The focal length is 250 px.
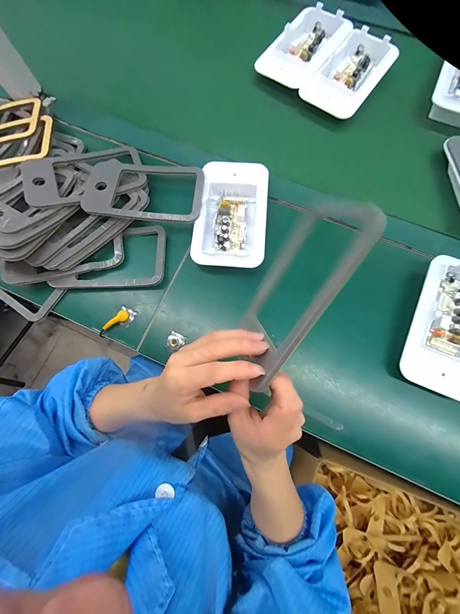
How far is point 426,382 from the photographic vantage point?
0.317m

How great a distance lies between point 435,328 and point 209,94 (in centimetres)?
79.1

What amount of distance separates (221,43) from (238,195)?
0.539m

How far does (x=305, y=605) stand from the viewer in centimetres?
22.9

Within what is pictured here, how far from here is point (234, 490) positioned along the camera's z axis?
0.378m

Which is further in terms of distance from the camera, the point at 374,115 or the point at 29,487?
the point at 374,115

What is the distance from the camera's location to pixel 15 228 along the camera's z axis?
13.31 inches

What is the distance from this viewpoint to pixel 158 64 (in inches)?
27.13

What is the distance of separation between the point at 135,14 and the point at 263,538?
1115mm

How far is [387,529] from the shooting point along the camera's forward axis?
2.169 feet

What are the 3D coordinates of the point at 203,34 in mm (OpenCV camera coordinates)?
(-66, -679, 628)

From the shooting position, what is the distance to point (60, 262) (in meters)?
0.357

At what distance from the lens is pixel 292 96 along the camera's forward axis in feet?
1.481

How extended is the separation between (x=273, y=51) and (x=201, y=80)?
12.26 inches

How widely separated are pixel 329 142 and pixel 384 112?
0.329ft

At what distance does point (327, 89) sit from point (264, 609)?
2.210 ft

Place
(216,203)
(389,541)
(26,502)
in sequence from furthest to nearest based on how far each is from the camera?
(389,541) → (216,203) → (26,502)

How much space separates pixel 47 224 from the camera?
358 mm

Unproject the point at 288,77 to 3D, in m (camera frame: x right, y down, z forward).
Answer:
(0.103, -0.405, 0.445)

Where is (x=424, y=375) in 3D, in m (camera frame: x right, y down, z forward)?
(0.244, 0.086, 0.318)

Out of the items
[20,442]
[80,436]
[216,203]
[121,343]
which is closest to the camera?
[20,442]

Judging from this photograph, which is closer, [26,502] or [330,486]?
[26,502]

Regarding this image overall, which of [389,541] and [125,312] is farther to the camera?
[389,541]
